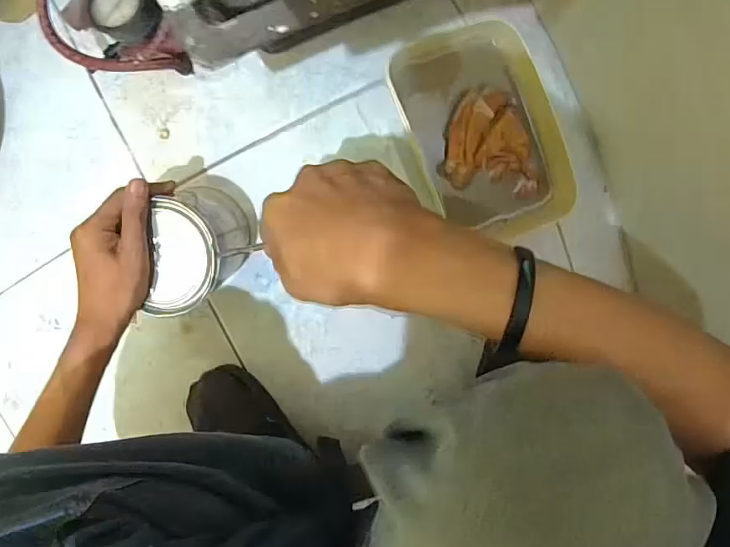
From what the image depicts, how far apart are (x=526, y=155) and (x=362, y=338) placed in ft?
0.88

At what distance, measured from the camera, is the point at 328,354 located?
58.1cm

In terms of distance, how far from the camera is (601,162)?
1.746 feet

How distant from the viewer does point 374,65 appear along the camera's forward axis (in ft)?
1.66

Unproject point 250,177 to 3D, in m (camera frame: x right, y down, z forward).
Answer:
(-0.119, -0.103, 0.532)

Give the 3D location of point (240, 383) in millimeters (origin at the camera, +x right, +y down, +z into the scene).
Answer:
(-140, 125, 561)

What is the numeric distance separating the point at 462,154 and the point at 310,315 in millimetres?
240

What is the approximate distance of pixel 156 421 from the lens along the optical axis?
24.27 inches

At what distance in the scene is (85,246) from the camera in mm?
385

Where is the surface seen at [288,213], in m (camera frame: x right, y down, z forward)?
(-0.045, -0.036, 0.305)

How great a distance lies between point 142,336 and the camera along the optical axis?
1.884 ft

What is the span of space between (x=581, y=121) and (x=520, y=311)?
1.236 feet

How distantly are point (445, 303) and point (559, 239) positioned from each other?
1.199 ft

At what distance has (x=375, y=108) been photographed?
52.1 cm

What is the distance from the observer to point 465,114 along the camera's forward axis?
0.48 metres

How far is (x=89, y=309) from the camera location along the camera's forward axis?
387mm
